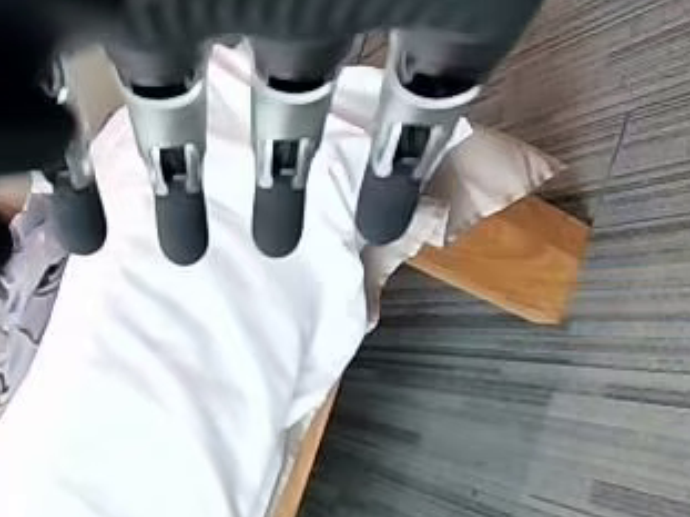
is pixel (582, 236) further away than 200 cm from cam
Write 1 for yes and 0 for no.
0
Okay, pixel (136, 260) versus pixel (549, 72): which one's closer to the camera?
Pixel (136, 260)
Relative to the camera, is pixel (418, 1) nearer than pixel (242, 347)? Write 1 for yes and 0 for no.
1
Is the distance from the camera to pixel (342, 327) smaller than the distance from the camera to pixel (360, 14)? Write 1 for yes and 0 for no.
0
